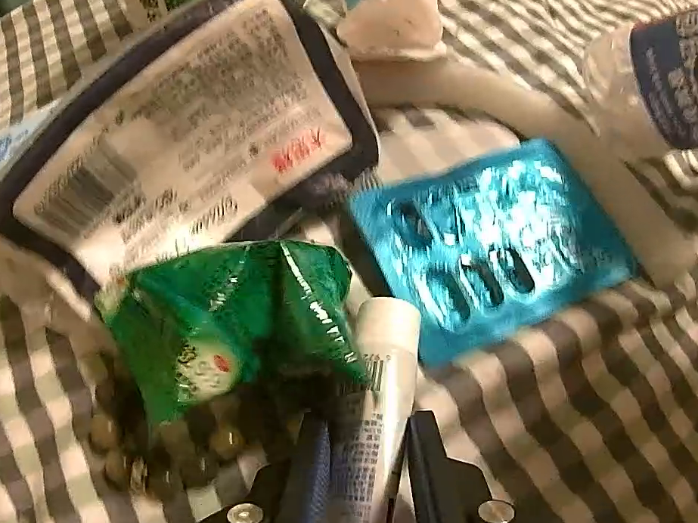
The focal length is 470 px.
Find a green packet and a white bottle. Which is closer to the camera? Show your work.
Green packet: pixel (204, 321), depth ≈ 10.3 cm
White bottle: pixel (646, 100), depth ≈ 14.0 cm
Depths: 10.3 < 14.0
Closer: green packet
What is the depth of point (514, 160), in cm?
17.3
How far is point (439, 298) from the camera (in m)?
0.149
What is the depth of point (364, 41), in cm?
17.4
